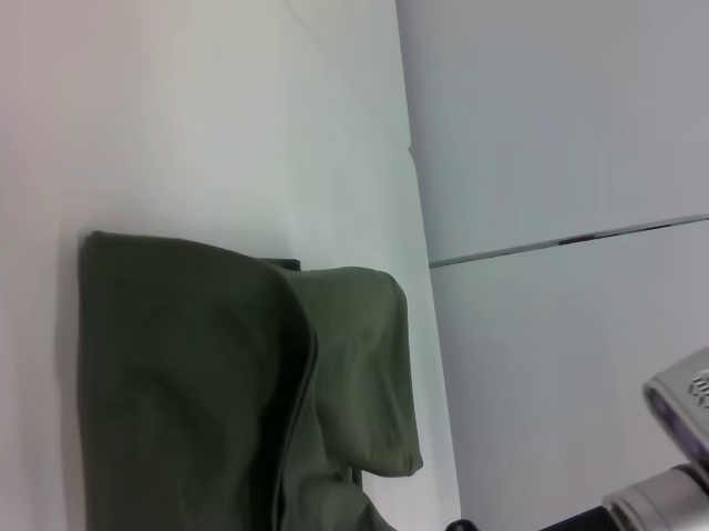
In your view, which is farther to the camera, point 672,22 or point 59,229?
point 672,22

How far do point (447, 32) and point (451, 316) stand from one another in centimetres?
38.2

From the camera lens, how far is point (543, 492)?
2.608ft

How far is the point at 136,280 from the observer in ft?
0.843

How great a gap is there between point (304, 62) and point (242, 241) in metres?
0.217

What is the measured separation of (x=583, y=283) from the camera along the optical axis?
804mm

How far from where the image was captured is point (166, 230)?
0.322 meters

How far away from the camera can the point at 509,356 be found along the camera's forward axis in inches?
32.48

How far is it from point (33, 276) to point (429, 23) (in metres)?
0.789

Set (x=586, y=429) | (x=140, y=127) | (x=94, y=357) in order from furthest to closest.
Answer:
(x=586, y=429), (x=140, y=127), (x=94, y=357)

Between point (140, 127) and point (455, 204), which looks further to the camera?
point (455, 204)

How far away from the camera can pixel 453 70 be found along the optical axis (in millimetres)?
896

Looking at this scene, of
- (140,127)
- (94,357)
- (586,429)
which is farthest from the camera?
(586,429)

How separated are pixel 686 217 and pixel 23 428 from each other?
29.23 inches

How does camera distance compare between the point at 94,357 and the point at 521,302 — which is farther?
the point at 521,302

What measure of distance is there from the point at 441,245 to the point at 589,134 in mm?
221

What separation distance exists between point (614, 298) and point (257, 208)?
0.527 metres

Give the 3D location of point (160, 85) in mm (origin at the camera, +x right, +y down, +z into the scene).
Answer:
(-93, -92, 338)

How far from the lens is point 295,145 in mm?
495

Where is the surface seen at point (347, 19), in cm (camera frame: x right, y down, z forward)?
(0.0, -25.5, 68.9)

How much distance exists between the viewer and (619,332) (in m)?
0.784

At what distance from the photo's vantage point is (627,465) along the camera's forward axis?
768mm

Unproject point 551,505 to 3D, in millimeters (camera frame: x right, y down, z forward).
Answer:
(237, 274, 791)
